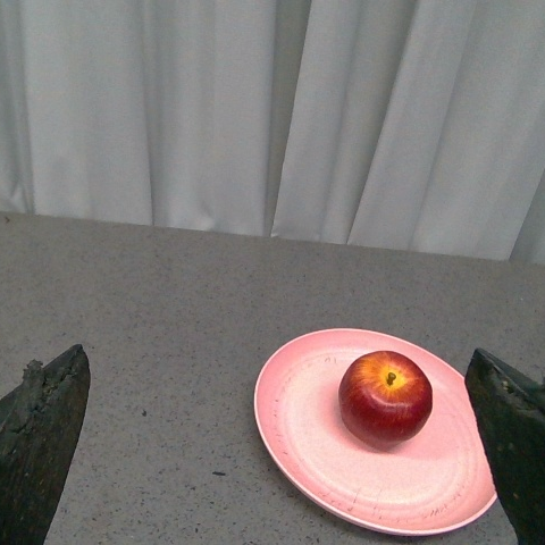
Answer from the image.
- Give me the side offset to the apple, measured from the fingertips. [cm] Tell me briefly.
- Should be 12.0 cm right.
- Give me the side offset to the plate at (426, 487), measured from the fingertips. [cm] Tell me briefly.
- Should be 15.5 cm right.
- Still short of the apple after the jaws advance 13 cm straight ahead?
- yes
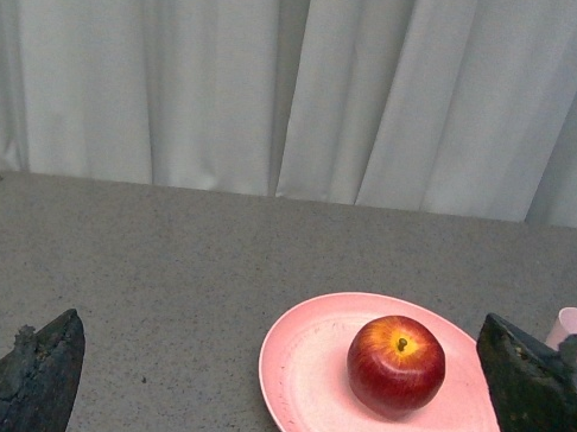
- Give me the side offset to the apple, measured from the fingertips. [cm] Tell me briefly.
- Should be 12.2 cm right.
- Still short of the apple after the jaws advance 10 cm straight ahead?
- yes
